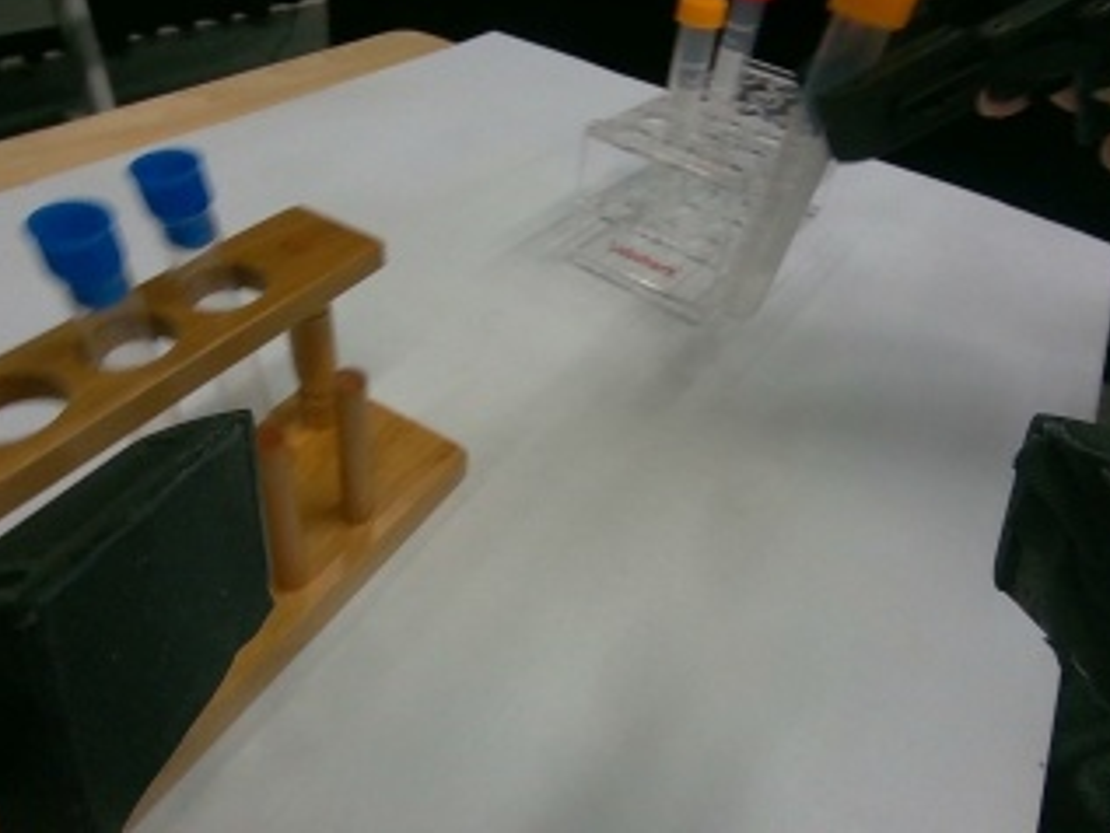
1. Need the blue cap at x=71, y=229's length.
2.2 centimetres
2. Camera-to-blue cap at x=71, y=229 range?
[a] 30.2 centimetres
[b] 15.4 centimetres
[c] 59.3 centimetres
[d] 7.8 centimetres
[b]
